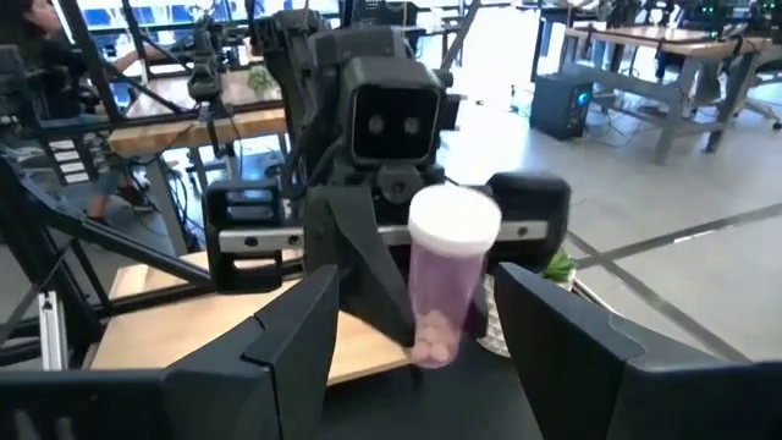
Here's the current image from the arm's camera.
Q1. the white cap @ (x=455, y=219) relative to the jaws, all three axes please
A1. 0.8 cm to the right, 1.7 cm up and 0.6 cm forward

